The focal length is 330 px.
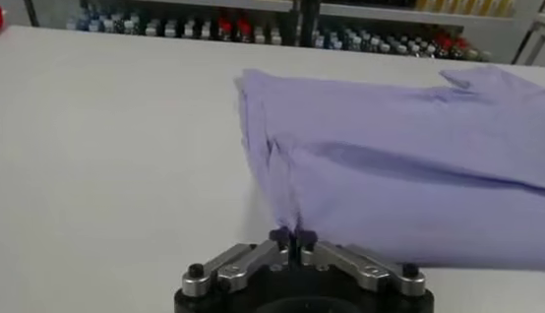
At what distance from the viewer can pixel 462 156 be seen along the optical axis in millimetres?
339

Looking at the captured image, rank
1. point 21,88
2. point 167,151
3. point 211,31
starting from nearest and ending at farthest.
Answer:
point 167,151
point 21,88
point 211,31

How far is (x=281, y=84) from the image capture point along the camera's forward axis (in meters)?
0.43

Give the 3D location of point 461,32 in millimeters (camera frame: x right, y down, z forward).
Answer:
(998, -649, 1695)

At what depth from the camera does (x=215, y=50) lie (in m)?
0.53

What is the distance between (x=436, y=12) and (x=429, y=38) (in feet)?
0.64

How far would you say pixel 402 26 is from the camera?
1.60m

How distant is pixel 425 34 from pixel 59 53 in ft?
5.20

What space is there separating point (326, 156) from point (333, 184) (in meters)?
0.04

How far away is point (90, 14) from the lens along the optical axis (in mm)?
1343

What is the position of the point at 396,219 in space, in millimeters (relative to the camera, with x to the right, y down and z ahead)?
(99, 50, 256)

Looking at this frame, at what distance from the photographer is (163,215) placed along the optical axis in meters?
0.25

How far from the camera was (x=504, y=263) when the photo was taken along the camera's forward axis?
0.773 feet

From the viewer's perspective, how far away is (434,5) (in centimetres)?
134.2

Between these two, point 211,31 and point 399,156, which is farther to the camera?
point 211,31

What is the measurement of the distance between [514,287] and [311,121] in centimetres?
22.8

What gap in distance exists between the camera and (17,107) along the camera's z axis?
1.120ft

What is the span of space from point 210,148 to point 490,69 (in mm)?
548

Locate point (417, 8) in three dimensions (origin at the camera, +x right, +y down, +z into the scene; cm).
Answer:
(60.9, -62.0, 135.2)

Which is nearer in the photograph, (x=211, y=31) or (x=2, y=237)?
(x=2, y=237)

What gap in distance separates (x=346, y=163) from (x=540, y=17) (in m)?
1.45

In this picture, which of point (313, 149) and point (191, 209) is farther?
point (313, 149)

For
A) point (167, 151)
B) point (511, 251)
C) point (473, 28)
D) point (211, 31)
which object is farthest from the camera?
point (473, 28)
